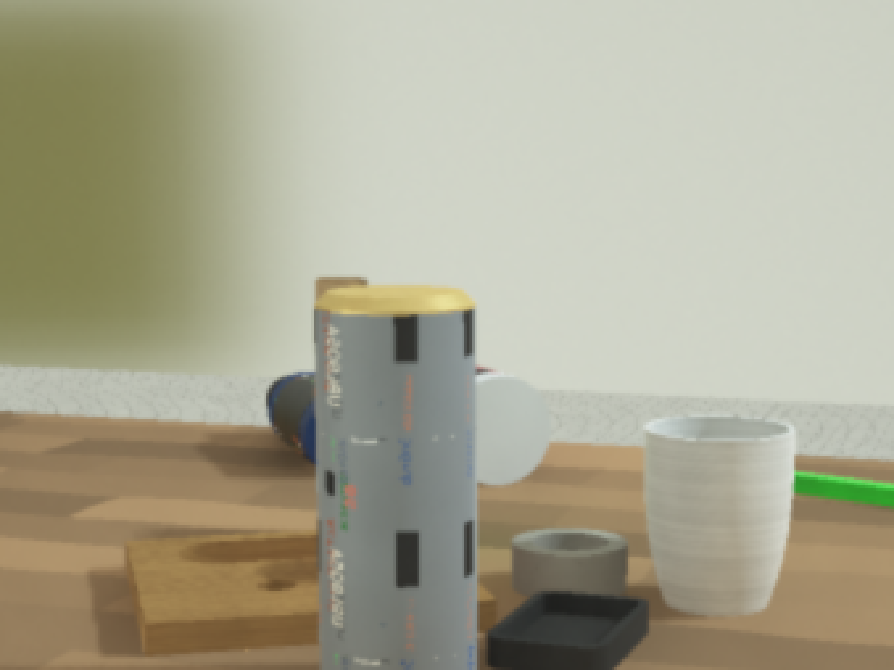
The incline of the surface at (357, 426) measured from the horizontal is 90 deg.
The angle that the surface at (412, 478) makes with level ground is 90 deg.
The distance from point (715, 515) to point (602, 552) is 0.056 m.
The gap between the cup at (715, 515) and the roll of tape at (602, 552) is 0.012 m.
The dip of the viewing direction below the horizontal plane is 7 deg.
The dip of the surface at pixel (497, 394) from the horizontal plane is 89 deg.
